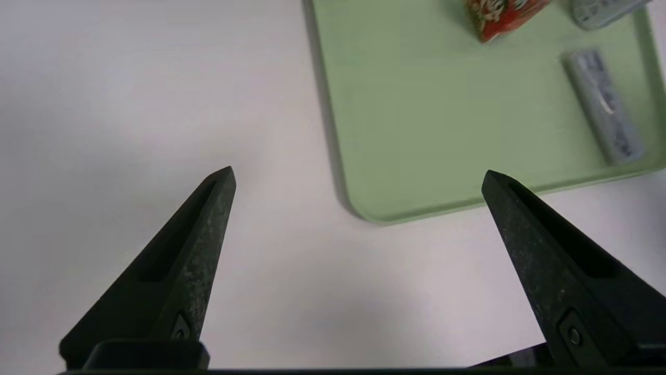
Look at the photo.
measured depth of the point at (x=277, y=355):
267 millimeters
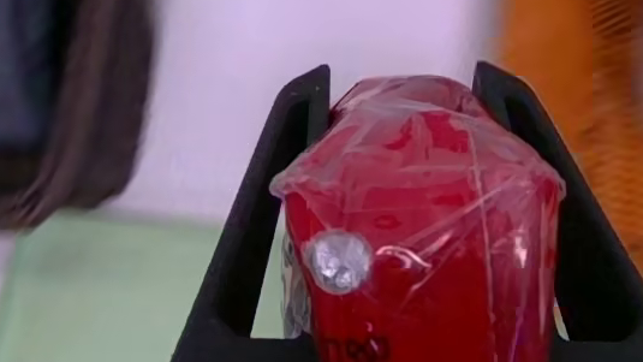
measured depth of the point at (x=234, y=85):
480 millimeters
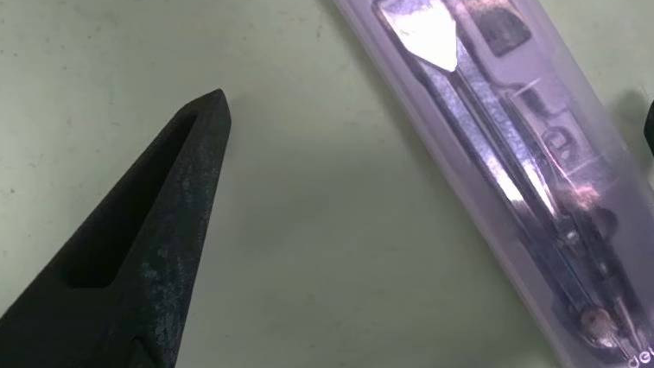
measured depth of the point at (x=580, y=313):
116 millimeters
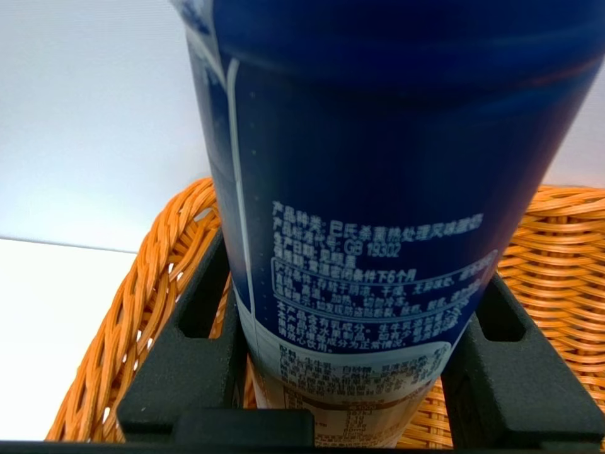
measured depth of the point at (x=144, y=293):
149 millimeters
